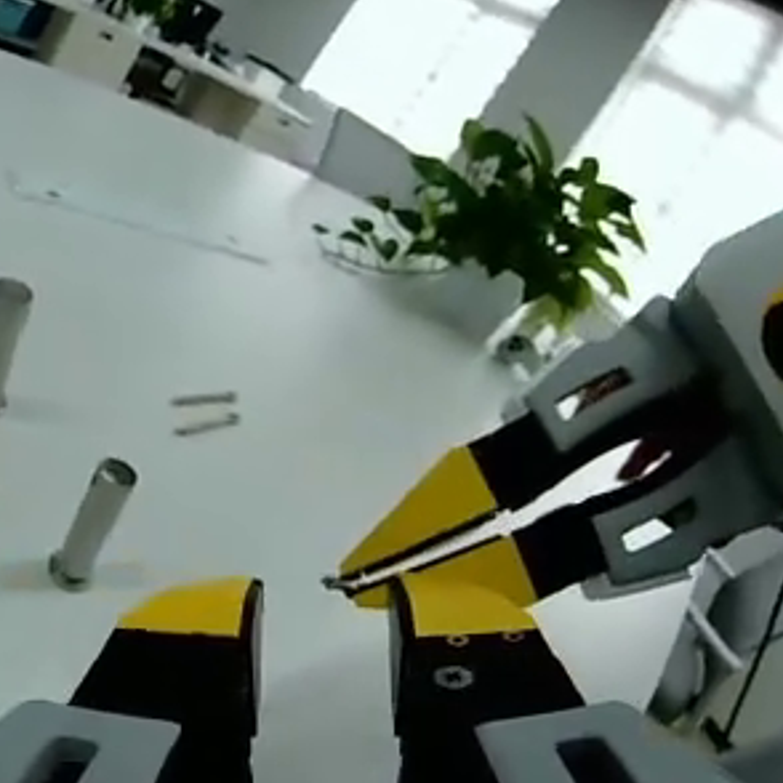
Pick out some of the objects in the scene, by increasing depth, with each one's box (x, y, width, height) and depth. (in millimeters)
- metal cylinder: [48, 458, 90, 133]; 166 mm
- green potted plant: [314, 117, 331, 219]; 809 mm
- white cabinet: [37, 8, 104, 83]; 2363 mm

